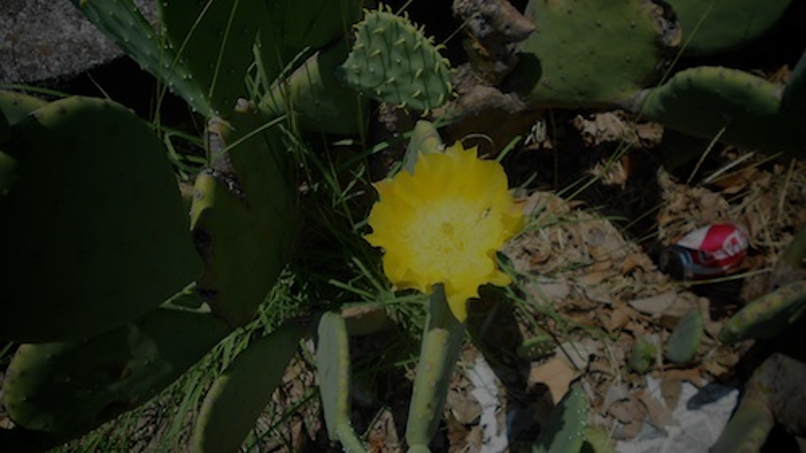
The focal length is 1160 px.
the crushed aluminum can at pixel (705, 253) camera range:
117.9 cm
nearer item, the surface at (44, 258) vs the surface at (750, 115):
the surface at (44, 258)
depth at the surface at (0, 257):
78.7 cm
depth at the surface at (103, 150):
81.4 cm
